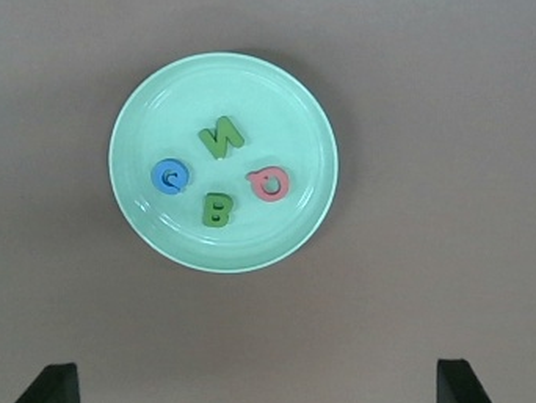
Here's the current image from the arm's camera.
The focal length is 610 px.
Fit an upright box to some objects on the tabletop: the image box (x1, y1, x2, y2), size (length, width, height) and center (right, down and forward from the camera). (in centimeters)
1. mint green plate: [110, 53, 339, 273]; [19.4, 19.2, 2.0]; [-3.8, -3.2, 54.2] cm

